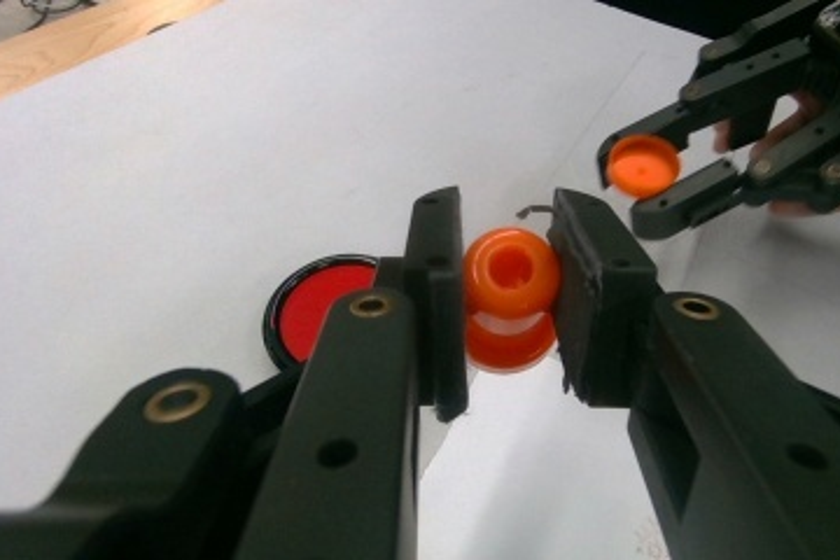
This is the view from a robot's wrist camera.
Treated as a south-up map, would the cap at (642, 166) lie to the south of the small orange bottle at (512, 290)?
A: no B: yes
Answer:
B
Suppose a robot drags the cap at (642, 166) a little to the right. Relative to the image, is that toward the centre or away from the centre?
A: toward the centre B: away from the centre
Answer:
B
If this photo were rotated a full 360 degrees, would the small orange bottle at (512, 290) end up to the right or left of the cap at (642, 166)?
A: right B: left
Answer:
B
To focus on the cap at (642, 166) instead of the small orange bottle at (512, 290), should a photographer set the lens nearer or farther?
A: farther B: nearer
Answer:
A
